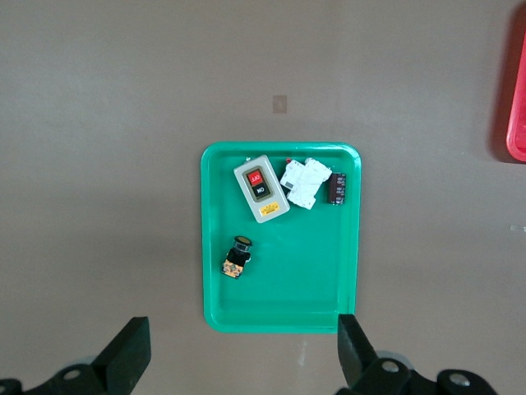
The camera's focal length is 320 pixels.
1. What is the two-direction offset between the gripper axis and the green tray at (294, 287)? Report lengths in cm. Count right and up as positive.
[+6.2, -13.0]
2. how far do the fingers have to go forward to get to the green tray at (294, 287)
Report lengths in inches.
15.8
